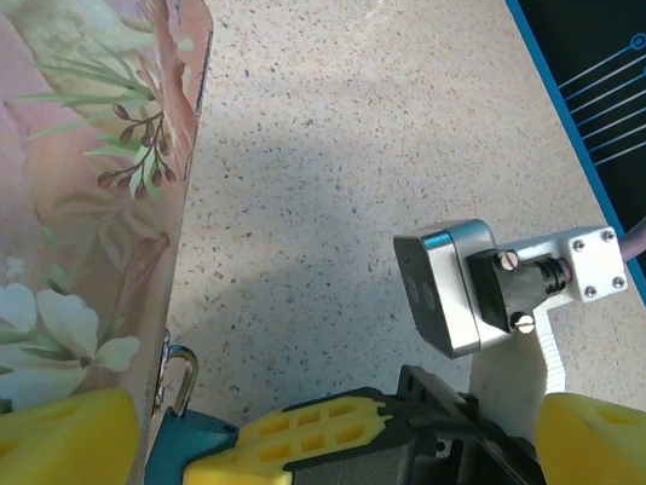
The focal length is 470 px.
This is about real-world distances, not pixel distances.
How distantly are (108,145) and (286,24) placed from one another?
0.226 m

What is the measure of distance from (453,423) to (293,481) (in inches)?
2.04

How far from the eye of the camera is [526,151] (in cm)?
47.0

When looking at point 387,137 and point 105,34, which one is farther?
point 387,137

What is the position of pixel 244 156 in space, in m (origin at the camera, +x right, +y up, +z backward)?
(-0.042, 0.046, -0.253)

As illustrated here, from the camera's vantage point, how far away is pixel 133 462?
0.097 meters

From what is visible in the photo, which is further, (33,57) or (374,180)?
(374,180)

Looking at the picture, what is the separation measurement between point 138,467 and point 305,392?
13.7cm

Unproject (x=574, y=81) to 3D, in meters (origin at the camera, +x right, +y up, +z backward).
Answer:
(0.325, 0.208, -0.601)

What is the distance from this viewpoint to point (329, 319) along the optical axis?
0.253m

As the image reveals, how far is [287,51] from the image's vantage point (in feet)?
0.987

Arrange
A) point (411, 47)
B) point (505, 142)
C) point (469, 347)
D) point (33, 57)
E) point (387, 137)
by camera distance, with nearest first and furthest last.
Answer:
point (33, 57) → point (469, 347) → point (387, 137) → point (411, 47) → point (505, 142)

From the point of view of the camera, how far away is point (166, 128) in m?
0.129

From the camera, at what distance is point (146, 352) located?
0.355 feet

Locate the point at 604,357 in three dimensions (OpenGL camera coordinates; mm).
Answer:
(260, -106, -428)

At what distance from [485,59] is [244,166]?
343mm

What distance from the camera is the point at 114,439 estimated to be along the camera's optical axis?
0.281ft

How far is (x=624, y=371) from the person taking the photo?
44.4cm

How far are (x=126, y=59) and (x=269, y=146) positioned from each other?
145 millimetres

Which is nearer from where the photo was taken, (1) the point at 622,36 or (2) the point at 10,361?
(2) the point at 10,361

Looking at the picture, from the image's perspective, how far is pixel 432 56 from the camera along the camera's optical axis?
414 millimetres

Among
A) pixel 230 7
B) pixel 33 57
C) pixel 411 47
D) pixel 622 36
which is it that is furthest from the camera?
pixel 622 36

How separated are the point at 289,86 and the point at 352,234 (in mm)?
100
